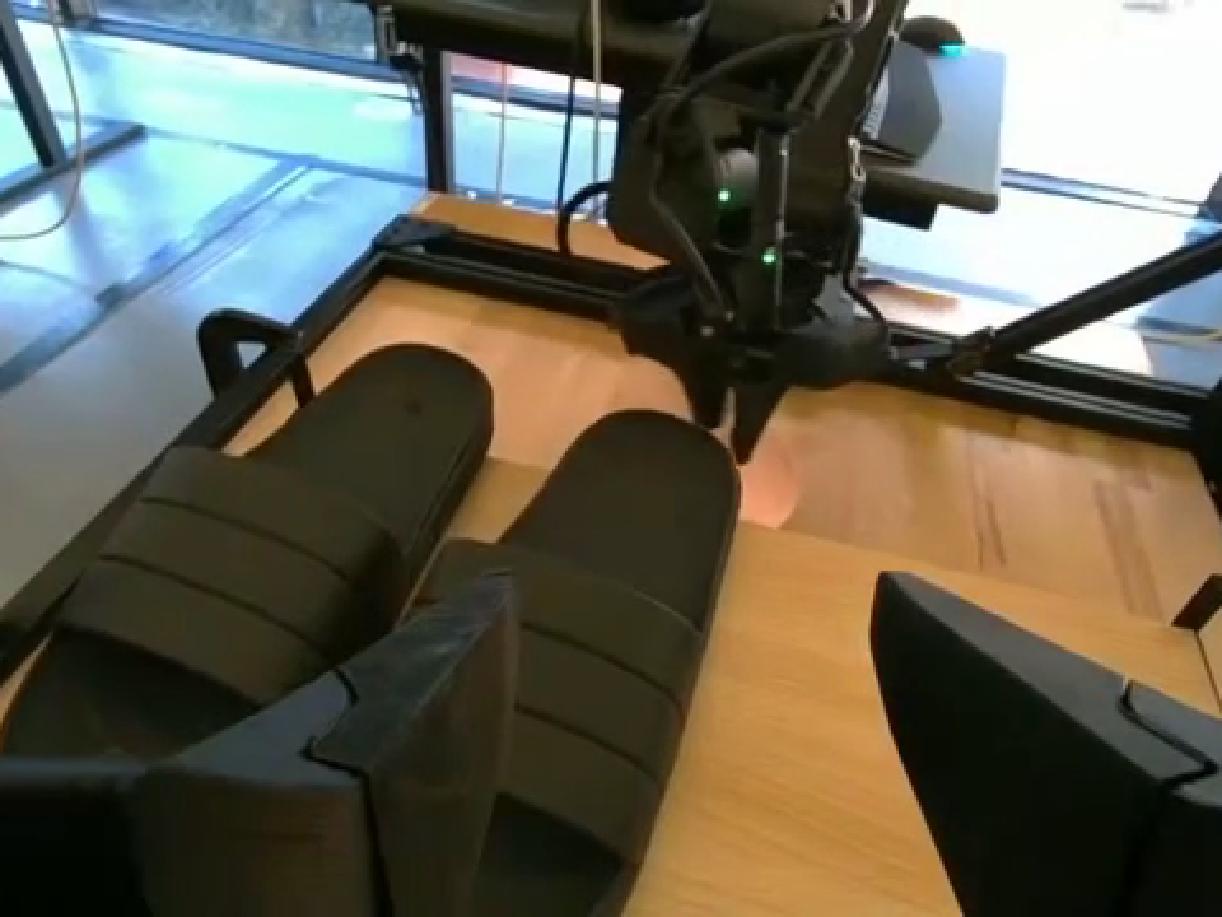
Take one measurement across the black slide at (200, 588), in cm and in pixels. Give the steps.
Actual size ~ 18.5 cm
Edges: (23, 684), (490, 432)
Apparent size = sqrt((490 - 23)**2 + (684 - 432)**2) = 531 px
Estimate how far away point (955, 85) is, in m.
1.16
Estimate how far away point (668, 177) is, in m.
0.42
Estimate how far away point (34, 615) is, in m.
0.26
